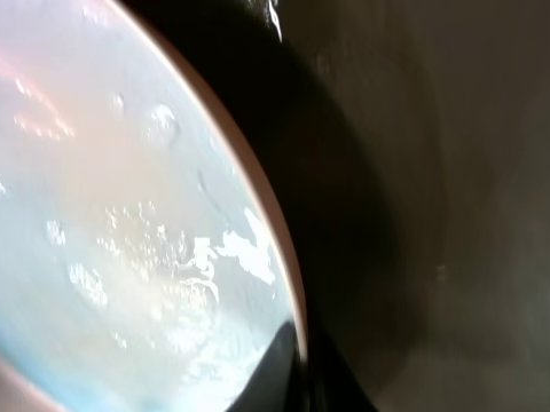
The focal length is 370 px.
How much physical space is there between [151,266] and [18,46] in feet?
0.217

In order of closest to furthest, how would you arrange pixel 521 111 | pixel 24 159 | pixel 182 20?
1. pixel 521 111
2. pixel 182 20
3. pixel 24 159

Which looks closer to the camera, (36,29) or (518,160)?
(518,160)

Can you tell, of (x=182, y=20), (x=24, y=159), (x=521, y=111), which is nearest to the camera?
(x=521, y=111)

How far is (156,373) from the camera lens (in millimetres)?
124

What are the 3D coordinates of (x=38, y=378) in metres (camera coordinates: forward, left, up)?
(0.152, 0.092, -0.068)

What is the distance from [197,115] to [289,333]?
0.054 metres

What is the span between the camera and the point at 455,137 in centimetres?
7.1

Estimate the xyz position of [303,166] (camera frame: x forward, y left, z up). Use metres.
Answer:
(0.086, -0.007, 0.009)

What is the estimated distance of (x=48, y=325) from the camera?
138 millimetres

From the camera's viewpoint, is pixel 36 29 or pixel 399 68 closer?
pixel 399 68

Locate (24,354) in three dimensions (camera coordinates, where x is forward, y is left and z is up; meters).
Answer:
(0.150, 0.096, -0.057)

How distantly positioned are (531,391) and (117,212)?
11.6 centimetres

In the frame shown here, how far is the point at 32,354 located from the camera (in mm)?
148

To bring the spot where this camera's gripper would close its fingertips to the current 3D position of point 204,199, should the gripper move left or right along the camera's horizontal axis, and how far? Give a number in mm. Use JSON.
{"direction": "left", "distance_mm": 25}

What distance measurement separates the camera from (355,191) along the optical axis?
83 mm

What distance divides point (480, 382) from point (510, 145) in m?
0.059

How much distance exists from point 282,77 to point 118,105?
0.043m

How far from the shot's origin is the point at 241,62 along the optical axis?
8.3 centimetres

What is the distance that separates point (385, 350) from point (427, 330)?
0.043 feet

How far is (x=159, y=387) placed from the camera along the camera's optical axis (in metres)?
0.125

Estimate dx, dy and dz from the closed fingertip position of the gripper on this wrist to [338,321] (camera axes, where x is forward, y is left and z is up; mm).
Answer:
(2, -10, 4)

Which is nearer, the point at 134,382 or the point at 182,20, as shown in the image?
the point at 182,20

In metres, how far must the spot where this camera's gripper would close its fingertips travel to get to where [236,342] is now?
0.021

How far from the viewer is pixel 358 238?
0.087 m

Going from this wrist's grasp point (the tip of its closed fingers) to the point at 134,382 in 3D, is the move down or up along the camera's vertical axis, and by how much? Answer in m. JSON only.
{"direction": "down", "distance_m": 0.026}

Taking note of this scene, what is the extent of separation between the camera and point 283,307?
95 millimetres
